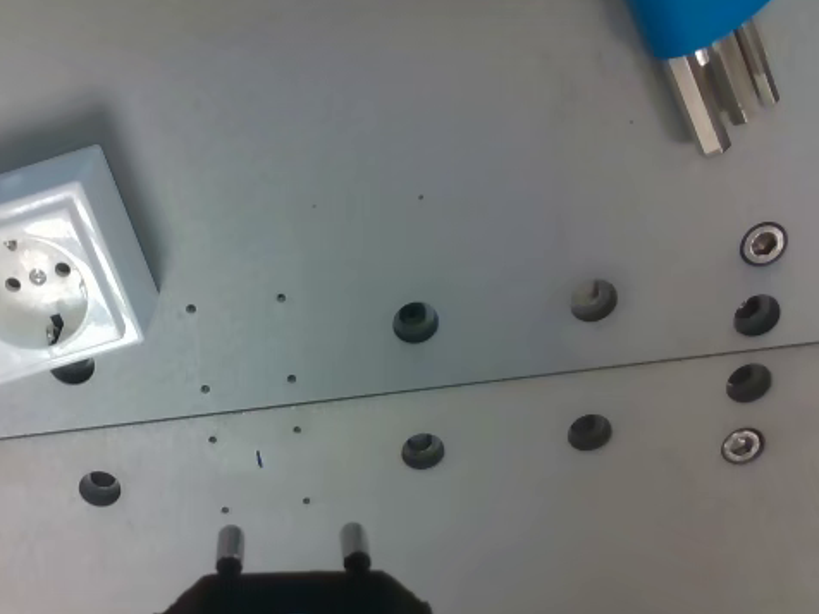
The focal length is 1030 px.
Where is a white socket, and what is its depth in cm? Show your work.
Location: (30, 250)
Edges: (7, 174), (65, 363)
Apparent size = sqrt((65 - 7)**2 + (363 - 174)**2) = 198 px
True size ~ 7.2 cm
Distance = focal length * true size / apparent size = 1030 * 7.2 / 198 = 37.5 cm
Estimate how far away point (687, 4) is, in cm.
34.5
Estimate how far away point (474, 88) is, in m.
0.377
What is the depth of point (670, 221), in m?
0.401
